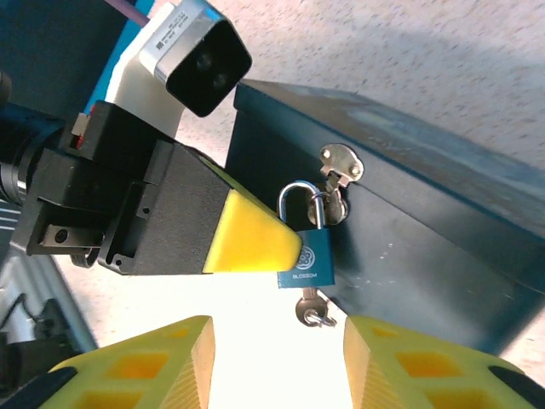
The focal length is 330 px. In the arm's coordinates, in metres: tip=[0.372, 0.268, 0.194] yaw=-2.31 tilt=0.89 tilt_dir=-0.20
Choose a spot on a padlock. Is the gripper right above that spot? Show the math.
Padlock: pixel (312, 272)
Where the gripper would land: (413, 311)
Error right in the image ≈ -0.012 m
Error up in the image ≈ 0.020 m
Image right, in the arm's axes = (cos(yaw), sin(yaw)) = (cos(-2.31), sin(-2.31)) = (-0.674, -0.739)
Image up, in the arm's axes = (-sin(yaw), cos(yaw)) = (0.739, -0.674)
Move = error right × image right + error up × image up = -0.012 × (-0.674, -0.739) + 0.020 × (0.739, -0.674) = (0.023, -0.005) m
New position = tip + move = (0.372, 0.268) + (0.023, -0.005) = (0.395, 0.263) m
Length of the move = √(0.023² + (-0.005)²) = 0.024 m
Lined up (within 0.02 m)? 0.024 ≥ 0.02, so no
